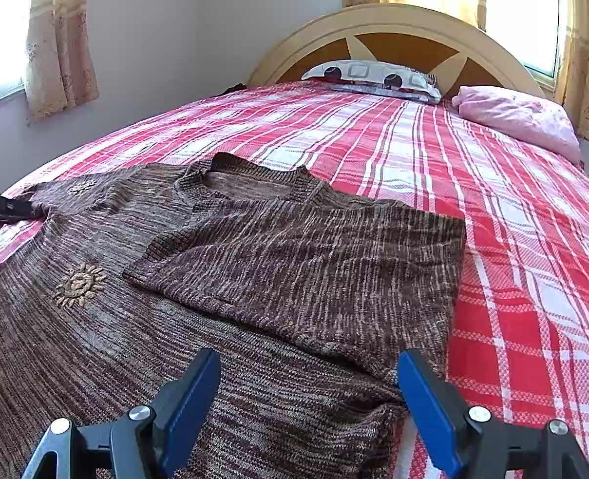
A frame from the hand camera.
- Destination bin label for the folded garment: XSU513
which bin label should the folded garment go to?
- XSU513
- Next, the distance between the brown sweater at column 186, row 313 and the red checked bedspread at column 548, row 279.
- 29.3cm
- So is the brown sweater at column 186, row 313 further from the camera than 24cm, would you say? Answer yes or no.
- No
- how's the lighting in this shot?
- bright, looks like daylight
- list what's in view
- A brown garment on a bed with a red and white bedspread, pillows, a rounded headboard, curtains, windows and blue-and-black gripper fingers.
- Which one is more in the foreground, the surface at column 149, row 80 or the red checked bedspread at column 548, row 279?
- The red checked bedspread at column 548, row 279
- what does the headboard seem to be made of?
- looks like wood
